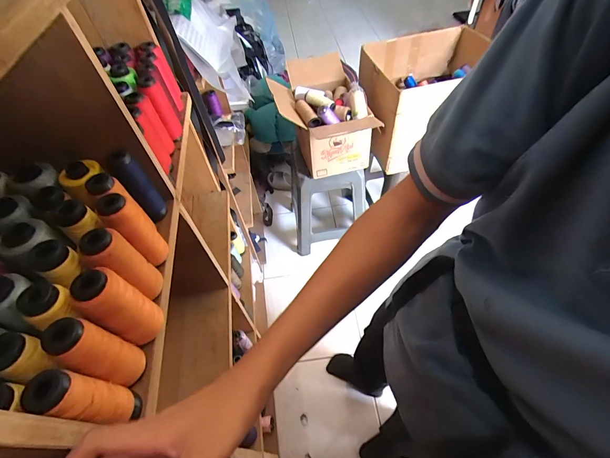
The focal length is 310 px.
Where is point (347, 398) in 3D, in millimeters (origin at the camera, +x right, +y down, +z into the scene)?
(160, 640, 1183)

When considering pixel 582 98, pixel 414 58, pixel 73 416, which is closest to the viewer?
pixel 582 98

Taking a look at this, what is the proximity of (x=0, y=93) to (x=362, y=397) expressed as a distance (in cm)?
127.3

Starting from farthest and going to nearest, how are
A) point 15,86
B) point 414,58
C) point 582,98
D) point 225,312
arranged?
point 414,58 → point 225,312 → point 15,86 → point 582,98

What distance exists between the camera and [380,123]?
3.192 ft

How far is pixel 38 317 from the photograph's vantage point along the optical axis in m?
0.281

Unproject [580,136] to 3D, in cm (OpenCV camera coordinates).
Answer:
(17.2, -5.8, 19.6)

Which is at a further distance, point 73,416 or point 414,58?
point 414,58

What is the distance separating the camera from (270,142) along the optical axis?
1662mm

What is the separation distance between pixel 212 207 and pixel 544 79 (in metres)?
0.889

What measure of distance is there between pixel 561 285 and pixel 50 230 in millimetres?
484

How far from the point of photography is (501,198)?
0.263m

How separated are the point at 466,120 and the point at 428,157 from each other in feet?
0.138

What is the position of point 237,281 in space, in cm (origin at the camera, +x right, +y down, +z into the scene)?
(-23.1, 17.9, 107.0)

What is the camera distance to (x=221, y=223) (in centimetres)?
87.6

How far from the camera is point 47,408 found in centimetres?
23.0

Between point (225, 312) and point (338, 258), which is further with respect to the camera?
point (225, 312)

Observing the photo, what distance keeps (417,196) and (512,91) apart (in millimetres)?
124

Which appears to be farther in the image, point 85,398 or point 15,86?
point 15,86

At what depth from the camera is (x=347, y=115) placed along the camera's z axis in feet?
3.486

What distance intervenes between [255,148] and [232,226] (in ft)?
2.188

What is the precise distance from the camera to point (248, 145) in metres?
1.662

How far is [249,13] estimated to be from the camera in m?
2.010
